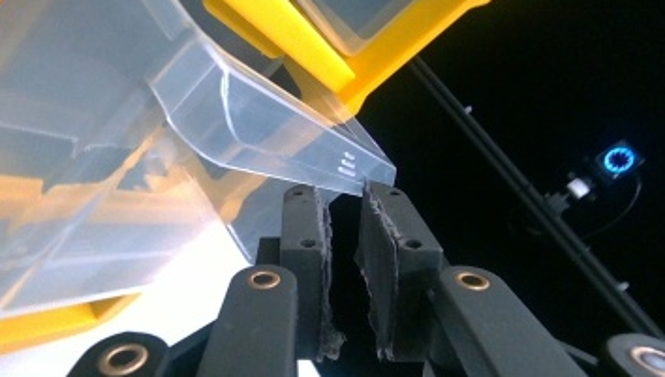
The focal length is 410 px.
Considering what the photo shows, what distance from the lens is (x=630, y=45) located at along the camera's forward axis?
1209mm

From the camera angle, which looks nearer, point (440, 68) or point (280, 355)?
point (280, 355)

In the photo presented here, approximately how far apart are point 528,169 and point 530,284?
33.3 centimetres

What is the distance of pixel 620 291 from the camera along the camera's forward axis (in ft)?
3.631

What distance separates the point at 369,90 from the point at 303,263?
120 millimetres

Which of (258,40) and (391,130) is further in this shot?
(391,130)

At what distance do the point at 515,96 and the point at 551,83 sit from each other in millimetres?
104

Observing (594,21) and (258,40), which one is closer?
(258,40)

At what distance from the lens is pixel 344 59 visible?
18.0 cm

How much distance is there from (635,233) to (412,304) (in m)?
1.372

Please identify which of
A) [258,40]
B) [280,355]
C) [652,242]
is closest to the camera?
[280,355]

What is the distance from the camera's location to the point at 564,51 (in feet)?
4.119

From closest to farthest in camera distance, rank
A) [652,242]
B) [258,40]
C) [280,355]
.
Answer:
1. [280,355]
2. [258,40]
3. [652,242]

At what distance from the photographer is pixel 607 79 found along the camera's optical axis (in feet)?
4.004

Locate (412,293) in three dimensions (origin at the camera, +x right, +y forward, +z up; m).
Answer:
(0.015, 0.080, -0.020)

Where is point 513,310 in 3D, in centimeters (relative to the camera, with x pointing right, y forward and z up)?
(2.8, 6.6, -1.9)

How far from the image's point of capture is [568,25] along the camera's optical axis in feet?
4.122

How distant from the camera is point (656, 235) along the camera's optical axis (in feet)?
3.816

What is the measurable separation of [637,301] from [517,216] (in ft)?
1.261

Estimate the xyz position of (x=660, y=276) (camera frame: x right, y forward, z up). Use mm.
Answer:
(889, 1159, -241)

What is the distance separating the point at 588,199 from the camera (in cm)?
120.5

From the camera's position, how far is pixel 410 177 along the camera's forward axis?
4.268 ft

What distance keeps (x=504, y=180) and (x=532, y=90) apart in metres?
0.296
